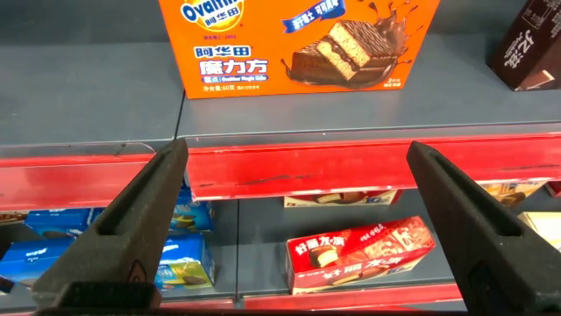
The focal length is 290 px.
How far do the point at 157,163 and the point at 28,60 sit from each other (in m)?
0.25

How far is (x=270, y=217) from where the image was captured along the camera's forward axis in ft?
1.91

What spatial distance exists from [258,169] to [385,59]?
0.405 feet

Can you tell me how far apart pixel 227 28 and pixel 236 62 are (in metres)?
0.03

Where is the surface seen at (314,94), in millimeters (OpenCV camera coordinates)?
(28, -50, 229)

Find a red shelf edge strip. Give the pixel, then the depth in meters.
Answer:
(351, 162), 0.208 meters

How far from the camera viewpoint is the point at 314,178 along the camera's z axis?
211mm

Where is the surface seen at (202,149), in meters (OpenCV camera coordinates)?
(-0.053, -0.005, 0.197)

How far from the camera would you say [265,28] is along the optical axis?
18.5cm

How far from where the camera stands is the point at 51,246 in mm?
420

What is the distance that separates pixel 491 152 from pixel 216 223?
479mm

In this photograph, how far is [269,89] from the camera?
22.2cm

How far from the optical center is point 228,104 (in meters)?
0.22

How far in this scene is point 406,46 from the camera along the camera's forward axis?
0.668 ft

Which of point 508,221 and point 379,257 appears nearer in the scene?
point 508,221

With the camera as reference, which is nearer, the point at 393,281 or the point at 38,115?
the point at 38,115

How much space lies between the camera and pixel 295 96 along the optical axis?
227 mm
